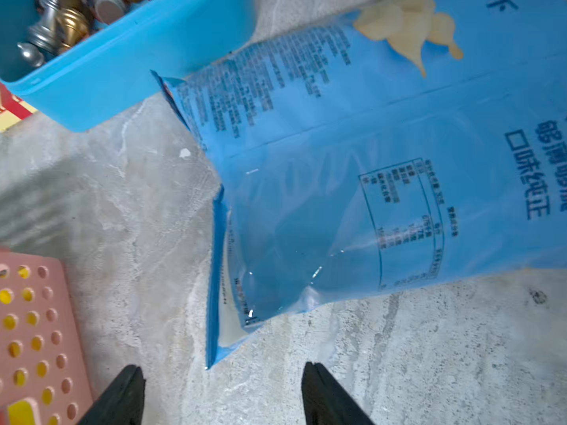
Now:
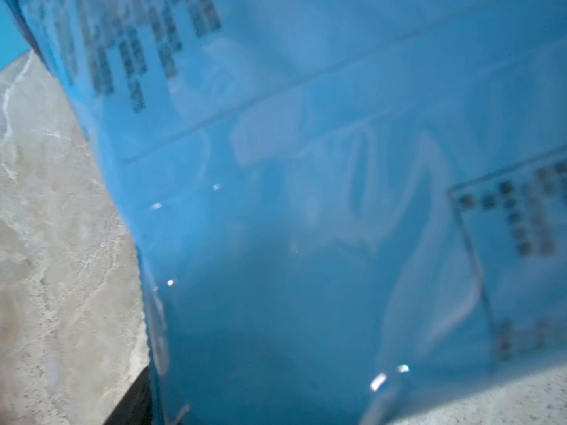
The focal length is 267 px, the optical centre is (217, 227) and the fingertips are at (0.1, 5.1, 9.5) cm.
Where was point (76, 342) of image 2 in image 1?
[151, 285]
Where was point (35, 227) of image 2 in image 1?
[133, 208]
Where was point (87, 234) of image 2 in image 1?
[168, 215]
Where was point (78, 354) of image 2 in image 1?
[152, 293]
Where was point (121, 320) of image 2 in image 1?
[184, 272]
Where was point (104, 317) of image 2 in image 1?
[173, 269]
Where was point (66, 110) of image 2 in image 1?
[164, 137]
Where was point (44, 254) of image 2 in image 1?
[137, 226]
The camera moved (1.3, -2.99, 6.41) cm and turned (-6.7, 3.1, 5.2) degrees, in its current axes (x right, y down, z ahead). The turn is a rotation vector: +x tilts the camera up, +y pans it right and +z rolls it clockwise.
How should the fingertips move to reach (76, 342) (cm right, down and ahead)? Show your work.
In image 1: (151, 285)
Lens distortion: small
Corrected for the turn = (151, 285) rotated by (6.7, -3.1, -5.2) degrees = (141, 260)
Disparity in y = 260 − 342 = -82 px
Pixels from centre = 260 − 227 = 33 px
Depth = (focal length × move down − pixels from centre × move ahead) ÷ disparity = (267 × (-2.99) − 33 × 6.41) ÷ (-82) = (-798.33 − 211.53) ÷ (-82) = -1009.86 ÷ (-82) = 12.3 cm
Right of the camera ≈ -6.6 cm
Down from the camera ≈ 5.0 cm
Offset = (right, down, depth) − fingertips = (-6.6, 5.0, 12.3) − (0.1, 5.1, 9.5) = (-6.7, -0.1, 2.8) cm
Would the fingertips close on that exact spot? no
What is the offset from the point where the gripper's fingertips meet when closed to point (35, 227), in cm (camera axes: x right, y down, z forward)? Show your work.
In image 1: (133, 208)
Lens distortion: small
Corrected for the turn = (133, 208) rotated by (6.7, -3.1, -5.2) degrees = (113, 184)
Disparity in x = 113 − 35 = 78 px
Pixels from centre = 113 − 217 = -104 px
Depth = (focal length × move right − pixels from centre × move ahead) ÷ disparity = (267 × 1.3 − (-104) × 6.41) ÷ 78 = (347.1 − (-666.64)) ÷ 78 = 1013.74 ÷ 78 = 13.0 cm
Right of the camera = (x − centre x) × depth ÷ focal length = (35 − 217) × 13.0 ÷ 267 = -8.9 cm
Down from the camera = (y − centre y) × depth ÷ focal length = (227 − 227) × 13.0 ÷ 267 = 0.0 cm
Offset = (right, down, depth) − fingertips = (-8.9, 0.0, 13.0) − (0.1, 5.1, 9.5) = (-9.0, -5.1, 3.5) cm
Would the fingertips close on that exact spot? no
